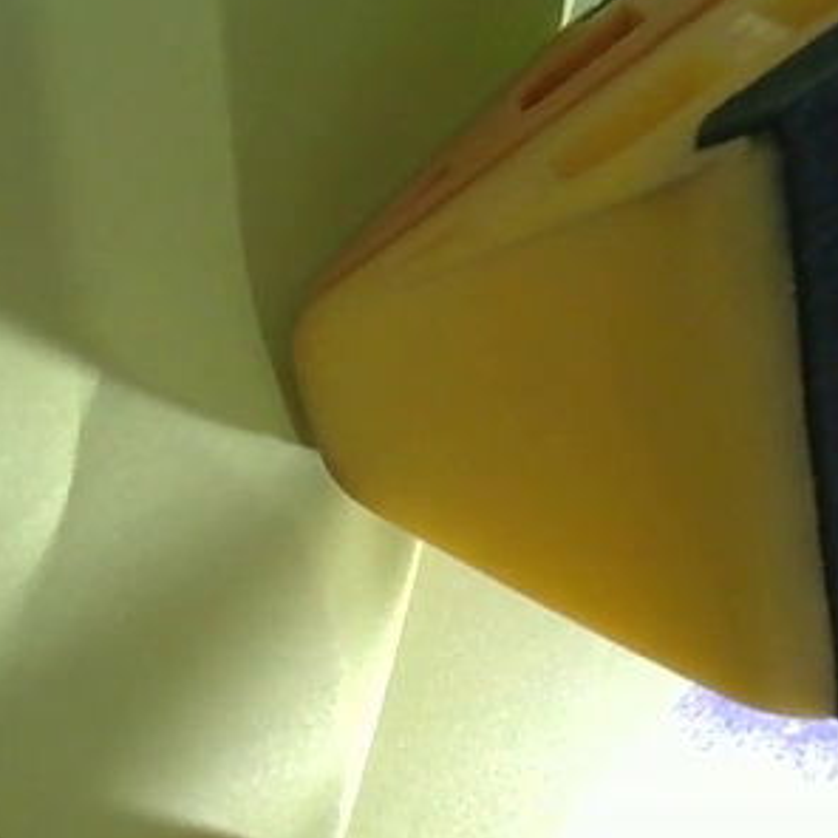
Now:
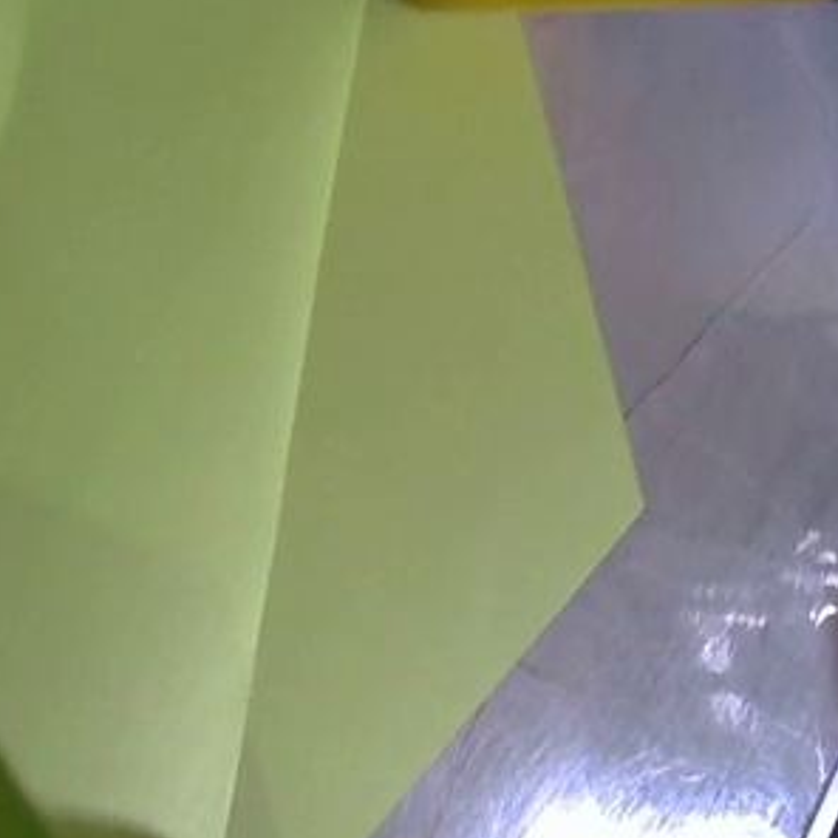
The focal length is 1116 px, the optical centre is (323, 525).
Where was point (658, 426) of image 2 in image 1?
hidden
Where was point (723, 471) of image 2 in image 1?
hidden
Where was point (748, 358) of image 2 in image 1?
out of view
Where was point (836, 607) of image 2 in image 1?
out of view
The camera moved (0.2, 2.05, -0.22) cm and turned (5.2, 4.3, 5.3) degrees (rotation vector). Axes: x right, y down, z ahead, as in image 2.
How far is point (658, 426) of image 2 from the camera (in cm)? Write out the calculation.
Match in image 1: hidden, so can't triangulate
Estimated depth ≈ 14.9 cm
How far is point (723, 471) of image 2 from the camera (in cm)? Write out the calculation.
Match in image 1: hidden, so can't triangulate
Estimated depth ≈ 16.5 cm
